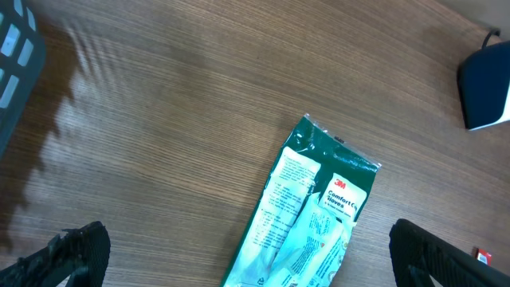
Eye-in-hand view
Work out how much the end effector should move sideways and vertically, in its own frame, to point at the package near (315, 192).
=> Go 7.3 cm right and 11.6 cm down.
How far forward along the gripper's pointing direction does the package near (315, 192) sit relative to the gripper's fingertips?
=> 18.3 cm in the pointing direction.
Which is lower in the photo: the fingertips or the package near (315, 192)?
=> The fingertips are lower in the photo.
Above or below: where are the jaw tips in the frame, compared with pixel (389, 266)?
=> In the frame, the jaw tips are above pixel (389, 266).
